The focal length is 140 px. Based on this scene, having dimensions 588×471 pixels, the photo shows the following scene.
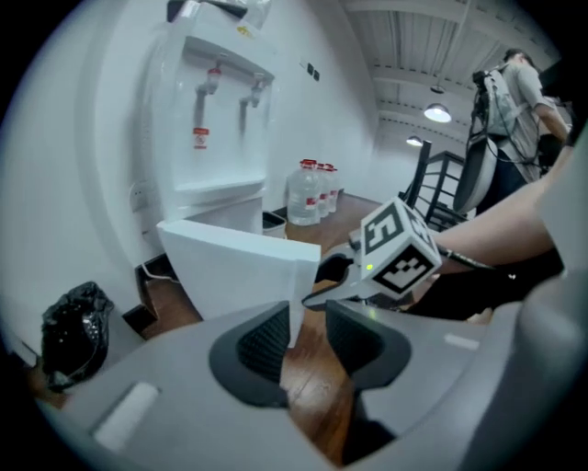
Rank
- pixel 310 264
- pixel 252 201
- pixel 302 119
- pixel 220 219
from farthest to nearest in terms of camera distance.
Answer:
1. pixel 302 119
2. pixel 252 201
3. pixel 220 219
4. pixel 310 264

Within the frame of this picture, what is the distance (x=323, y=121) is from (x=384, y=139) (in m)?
3.74

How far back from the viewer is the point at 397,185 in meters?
3.48

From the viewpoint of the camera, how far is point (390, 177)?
139.12 inches

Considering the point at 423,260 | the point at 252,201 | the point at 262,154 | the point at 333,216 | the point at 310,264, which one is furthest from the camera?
the point at 333,216

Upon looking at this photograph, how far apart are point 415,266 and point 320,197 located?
1.06 m

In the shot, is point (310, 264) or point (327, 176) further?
point (327, 176)

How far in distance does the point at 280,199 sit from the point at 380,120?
4.83 metres

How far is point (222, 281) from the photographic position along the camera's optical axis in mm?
213

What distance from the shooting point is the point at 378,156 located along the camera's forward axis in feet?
11.76

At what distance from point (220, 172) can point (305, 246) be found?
0.26 metres

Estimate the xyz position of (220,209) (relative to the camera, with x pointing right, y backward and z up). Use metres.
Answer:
(-0.171, -0.283, 0.053)

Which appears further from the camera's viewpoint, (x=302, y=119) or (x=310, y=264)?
(x=302, y=119)

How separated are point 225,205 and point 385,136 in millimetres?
5145

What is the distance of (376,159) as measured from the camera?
11.934 feet

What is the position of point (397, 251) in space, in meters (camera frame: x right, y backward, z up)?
(0.085, -0.101, -0.015)

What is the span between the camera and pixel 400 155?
3.27 m

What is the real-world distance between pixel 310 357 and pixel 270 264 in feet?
1.22

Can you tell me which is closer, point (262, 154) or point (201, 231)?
point (201, 231)

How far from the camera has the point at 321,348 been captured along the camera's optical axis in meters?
0.36

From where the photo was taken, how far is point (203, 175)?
0.24m

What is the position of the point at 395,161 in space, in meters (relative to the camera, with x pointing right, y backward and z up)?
(2.988, -3.377, 2.170)

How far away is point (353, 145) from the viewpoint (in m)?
2.03
